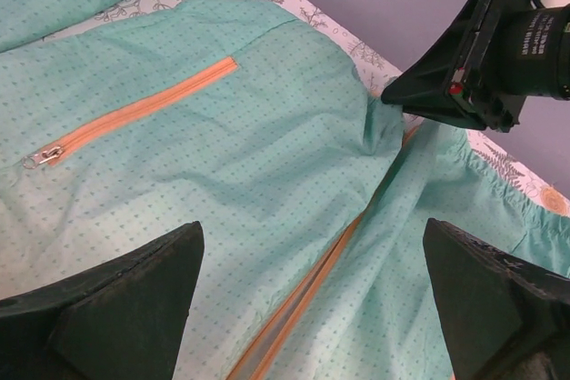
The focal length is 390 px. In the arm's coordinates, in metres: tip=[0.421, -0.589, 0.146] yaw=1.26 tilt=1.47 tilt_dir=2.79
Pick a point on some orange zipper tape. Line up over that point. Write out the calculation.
Orange zipper tape: at (307, 287)
Where the gripper would land: (239, 305)
Offset right in the image ≈ 0.045 m
Offset up in the image ≈ 0.018 m
Image right, in the arm's axes = (cos(yaw), sin(yaw)) = (cos(1.26), sin(1.26)) = (0.306, 0.952)
Image up, in the arm's axes = (-sin(yaw), cos(yaw)) = (-0.952, 0.306)
Move = offset right · image right + offset up · image up = 0.045 · (0.306, 0.952) + 0.018 · (-0.952, 0.306) = (-0.003, 0.048) m
New position = tip + move = (0.421, -0.589) + (-0.003, 0.048) = (0.418, -0.541) m
Distance to move = √((-0.003)² + 0.048²) = 0.048 m
Lined up before moving (within 0.02 m)? 0.048 ≥ 0.02, so no
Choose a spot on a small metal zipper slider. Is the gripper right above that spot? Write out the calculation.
Small metal zipper slider: at (35, 160)
Where the gripper would land: (239, 305)
Offset right in the image ≈ -0.131 m
Offset up in the image ≈ 0.066 m
Image right, in the arm's axes = (cos(yaw), sin(yaw)) = (cos(1.26), sin(1.26)) = (0.306, 0.952)
Image up, in the arm's axes = (-sin(yaw), cos(yaw)) = (-0.952, 0.306)
Move = offset right · image right + offset up · image up = -0.131 · (0.306, 0.952) + 0.066 · (-0.952, 0.306) = (-0.103, -0.105) m
New position = tip + move = (0.421, -0.589) + (-0.103, -0.105) = (0.318, -0.694) m
Distance to move = √((-0.103)² + (-0.105)²) = 0.147 m
Lined up (within 0.02 m)? 0.147 ≥ 0.02, so no
